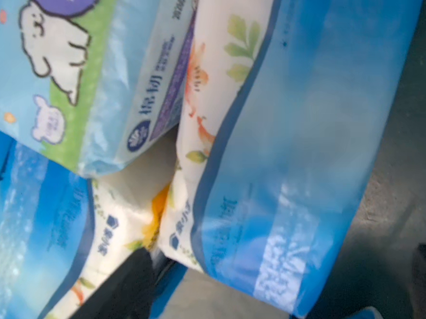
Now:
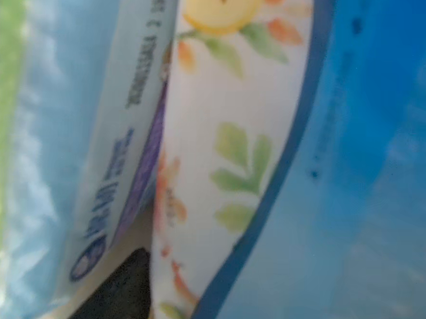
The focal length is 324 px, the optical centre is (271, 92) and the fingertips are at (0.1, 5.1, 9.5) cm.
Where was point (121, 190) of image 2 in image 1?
[163, 84]
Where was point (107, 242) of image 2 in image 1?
[149, 129]
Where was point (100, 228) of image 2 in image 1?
[148, 111]
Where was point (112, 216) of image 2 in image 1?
[156, 106]
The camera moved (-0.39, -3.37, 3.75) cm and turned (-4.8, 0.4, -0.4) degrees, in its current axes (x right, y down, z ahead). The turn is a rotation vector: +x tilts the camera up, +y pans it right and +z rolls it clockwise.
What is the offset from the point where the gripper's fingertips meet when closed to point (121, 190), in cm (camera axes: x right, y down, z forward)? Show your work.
Same point in image 1: (163, 84)
Lens distortion: small
Corrected for the turn = (163, 84) rotated by (4.8, -0.4, 0.4) degrees = (160, 56)
Parallax in y = 56 - 190 = -134 px
Pixels from centre = 56 - 92 = -36 px
Depth = (focal length * move down - pixels from centre * move ahead) / parallax = (324 * (-3.37) - (-36) * 3.75) / (-134) = (-1091.88 - (-135)) / (-134) = -956.88 / (-134) = 7.1 cm
Right of the camera ≈ -3.3 cm
Down from the camera ≈ 2.0 cm
Offset = (right, down, depth) - fingertips = (-3.3, 2.0, 7.1) - (0.1, 5.1, 9.5) = (-3.4, -3.1, -2.4) cm
Would the fingertips close on that exact spot? no
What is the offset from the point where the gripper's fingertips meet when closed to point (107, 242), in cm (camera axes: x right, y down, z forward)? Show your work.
Same point in image 1: (149, 129)
Lens distortion: small
Corrected for the turn = (149, 129) rotated by (4.8, -0.4, 0.4) degrees = (147, 101)
Parallax in y = 101 - 242 = -141 px
Pixels from centre = 101 - 92 = 9 px
Depth = (focal length * move down - pixels from centre * move ahead) / parallax = (324 * (-3.37) - 9 * 3.75) / (-141) = (-1091.88 - 33.75) / (-141) = -1125.63 / (-141) = 8.0 cm
Right of the camera ≈ -4.0 cm
Down from the camera ≈ 3.5 cm
Offset = (right, down, depth) - fingertips = (-4.0, 3.5, 8.0) - (0.1, 5.1, 9.5) = (-4.1, -1.6, -1.5) cm
Would the fingertips close on that exact spot? no
